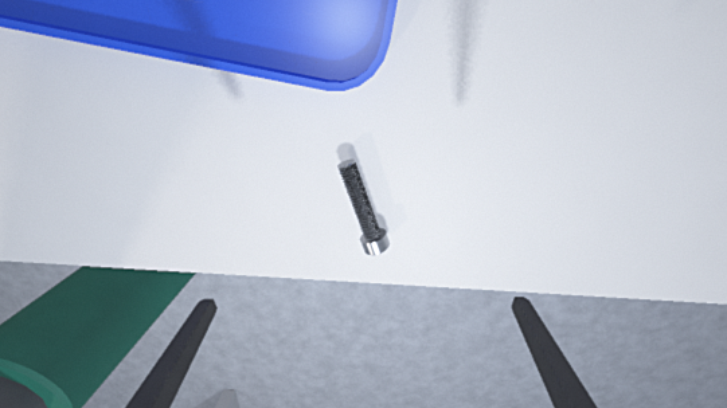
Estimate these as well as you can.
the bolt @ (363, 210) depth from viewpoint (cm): 16.3
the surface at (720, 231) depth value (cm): 16.9
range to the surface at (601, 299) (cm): 126.2
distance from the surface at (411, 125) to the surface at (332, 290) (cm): 124.4
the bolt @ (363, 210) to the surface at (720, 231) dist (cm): 20.1
